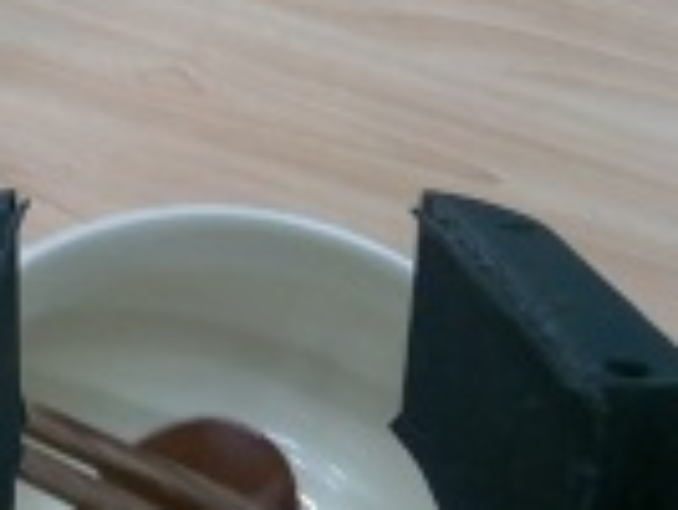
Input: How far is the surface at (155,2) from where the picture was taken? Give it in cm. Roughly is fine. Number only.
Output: 36
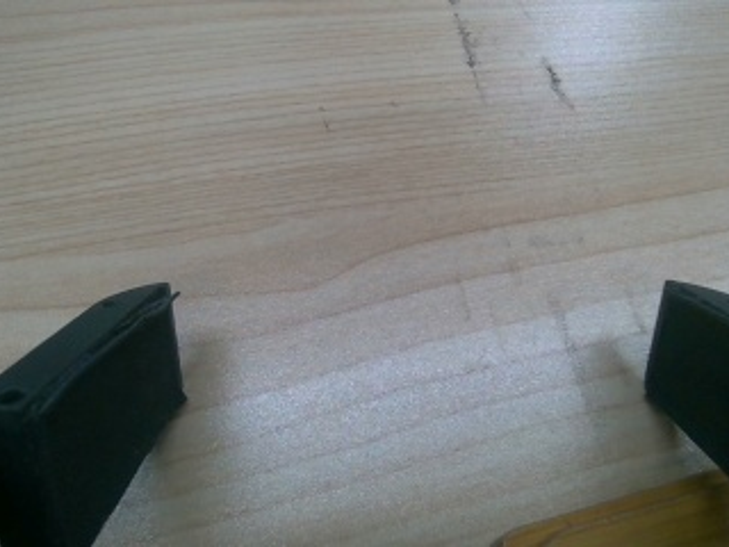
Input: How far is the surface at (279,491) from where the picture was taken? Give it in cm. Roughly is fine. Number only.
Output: 9
